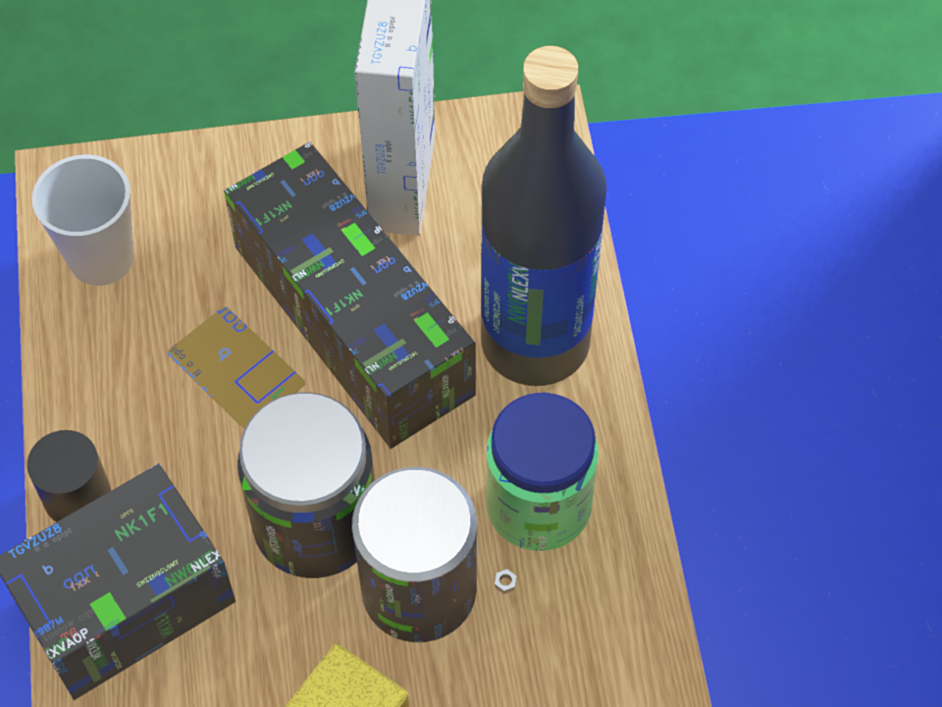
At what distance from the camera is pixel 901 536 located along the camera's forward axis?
123.1cm

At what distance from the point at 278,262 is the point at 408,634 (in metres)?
0.262

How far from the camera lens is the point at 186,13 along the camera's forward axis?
88.20 inches

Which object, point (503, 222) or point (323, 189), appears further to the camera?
point (323, 189)

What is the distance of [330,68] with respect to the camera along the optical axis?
2.200 metres

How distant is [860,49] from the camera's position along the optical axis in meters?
2.212

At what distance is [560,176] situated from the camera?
3.602 ft

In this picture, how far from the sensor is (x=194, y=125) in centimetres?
216.1

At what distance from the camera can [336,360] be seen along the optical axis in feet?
4.132

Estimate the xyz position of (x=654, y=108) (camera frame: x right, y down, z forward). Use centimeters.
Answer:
(21.2, -28.2, 217.1)

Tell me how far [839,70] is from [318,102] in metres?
0.607

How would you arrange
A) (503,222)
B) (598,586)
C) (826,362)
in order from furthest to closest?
(826,362), (598,586), (503,222)

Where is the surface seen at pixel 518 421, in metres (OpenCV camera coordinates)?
(0.029, 0.042, 1.158)

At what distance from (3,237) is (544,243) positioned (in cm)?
43.6

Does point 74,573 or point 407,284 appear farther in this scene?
point 407,284

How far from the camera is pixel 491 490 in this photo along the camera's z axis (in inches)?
46.77

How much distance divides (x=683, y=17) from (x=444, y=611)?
1.245m
